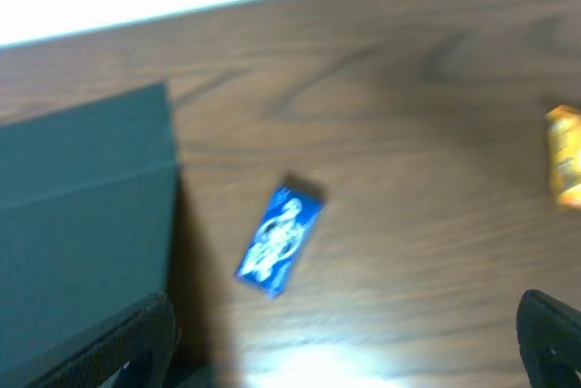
* **end effector approach distance the small blue packet at pixel <264, 268>:** 147 mm
* **the small blue packet at pixel <264, 268> side-to-side offset relative to the gripper:** left 59 mm
